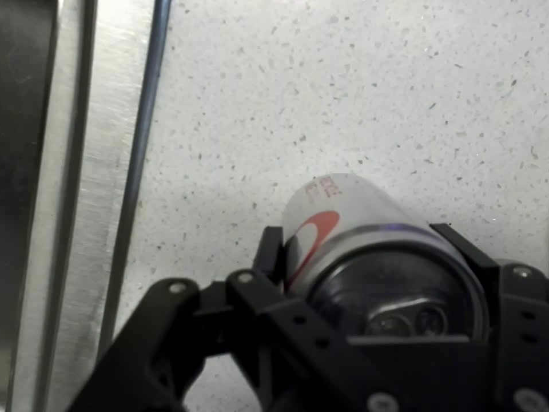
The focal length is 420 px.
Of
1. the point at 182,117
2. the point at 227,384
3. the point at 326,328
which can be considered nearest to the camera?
the point at 326,328

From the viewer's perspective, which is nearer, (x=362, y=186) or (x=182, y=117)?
(x=362, y=186)

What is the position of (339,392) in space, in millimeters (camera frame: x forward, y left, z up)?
(71, -11, -32)

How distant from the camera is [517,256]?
0.722 ft

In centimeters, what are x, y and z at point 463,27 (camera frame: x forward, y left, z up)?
(19.4, -8.9, 8.4)

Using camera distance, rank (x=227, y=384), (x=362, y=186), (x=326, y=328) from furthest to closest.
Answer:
(x=227, y=384)
(x=362, y=186)
(x=326, y=328)

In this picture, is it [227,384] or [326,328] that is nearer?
[326,328]

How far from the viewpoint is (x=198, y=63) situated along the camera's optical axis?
0.20 meters

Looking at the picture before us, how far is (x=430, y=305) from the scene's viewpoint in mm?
124

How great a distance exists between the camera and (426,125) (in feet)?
0.67

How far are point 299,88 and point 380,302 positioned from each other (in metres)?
0.12

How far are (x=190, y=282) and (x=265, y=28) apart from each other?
12.9cm

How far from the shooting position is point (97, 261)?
21.7cm

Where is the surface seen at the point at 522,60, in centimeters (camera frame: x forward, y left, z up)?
(19.7, -11.8, 6.9)

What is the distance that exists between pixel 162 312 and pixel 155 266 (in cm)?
12.0

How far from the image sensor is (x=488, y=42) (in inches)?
7.68

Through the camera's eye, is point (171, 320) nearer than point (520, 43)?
Yes

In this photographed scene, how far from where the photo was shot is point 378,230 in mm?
130

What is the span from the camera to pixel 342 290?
4.89 inches

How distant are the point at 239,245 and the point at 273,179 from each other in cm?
3.9

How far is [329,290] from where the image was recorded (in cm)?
12.5

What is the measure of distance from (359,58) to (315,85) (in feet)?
0.08

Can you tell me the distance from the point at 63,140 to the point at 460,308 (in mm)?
190
